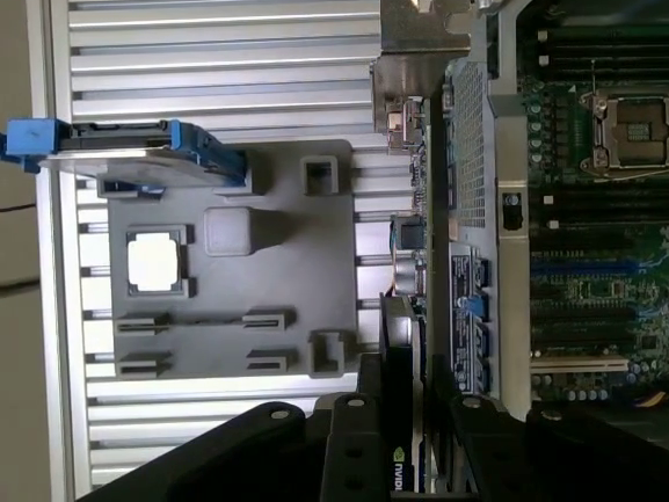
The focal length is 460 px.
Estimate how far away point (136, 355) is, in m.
0.399
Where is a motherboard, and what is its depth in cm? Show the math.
Pixel: (634, 108)
Opposite edges: (631, 28), (631, 401)
Span in pixels = 401 − 28 = 373 px
True span ≈ 31.7 cm
Depth = focal length × true span ÷ span in pixels = 460 × 31.7 ÷ 373 = 39.1 cm
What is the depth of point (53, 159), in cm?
25.8
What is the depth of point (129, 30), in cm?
40.8
